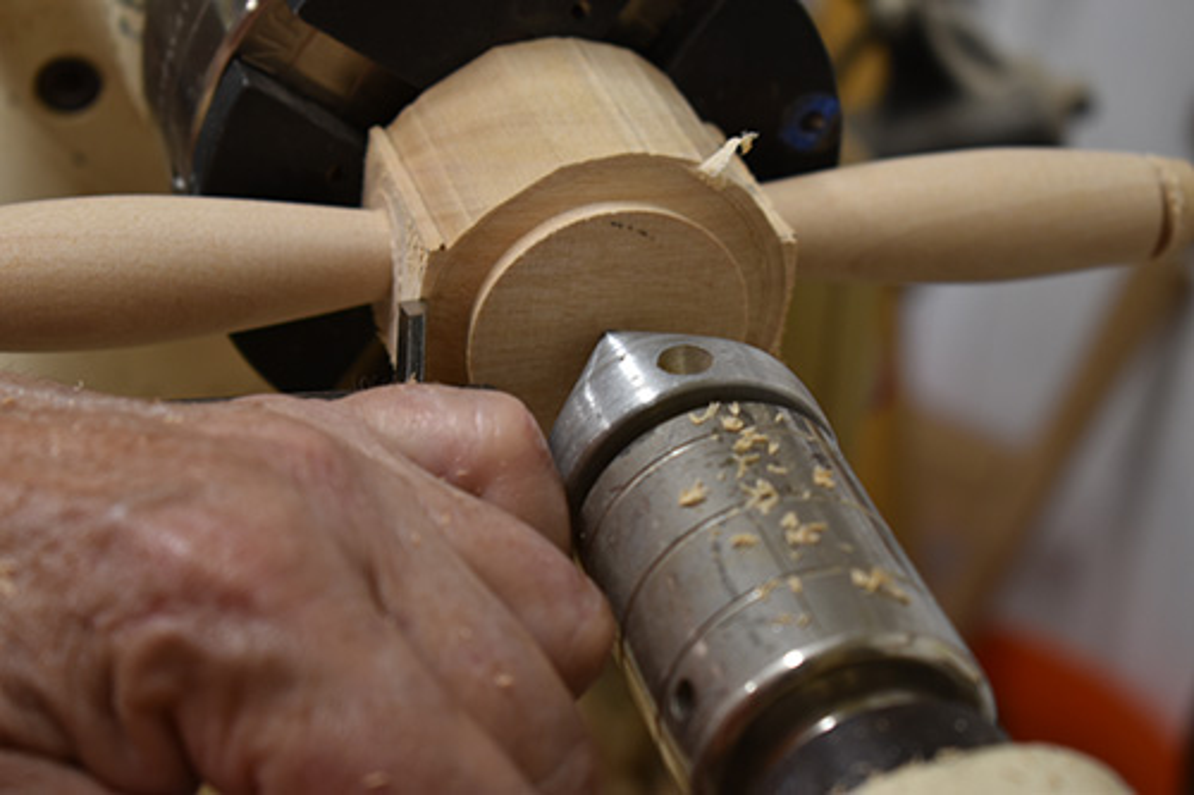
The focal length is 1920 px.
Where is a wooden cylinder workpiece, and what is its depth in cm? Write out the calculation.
Position in the image: (571, 216)
Endpoints: (371, 182), (791, 259)
Size in the image = sqrt((791 - 371)^2 + (259 - 182)^2) = 427 px
Physical size ≈ 6.9 cm
Depth = focal length * physical size / size in the image = 1920 * 6.9 / 427 = 31.0 cm
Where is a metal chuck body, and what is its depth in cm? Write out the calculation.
Position in the image: (753, 574)
Endpoints: (600, 344), (882, 769)
Size in the image = sqrt((882 - 600)^2 + (769 - 344)^2) = 510 px
Physical size ≈ 7.3 cm
Depth = focal length * physical size / size in the image = 1920 * 7.3 / 510 = 27.5 cm
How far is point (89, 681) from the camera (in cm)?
25.7
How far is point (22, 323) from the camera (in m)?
0.295
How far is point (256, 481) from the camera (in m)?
0.260
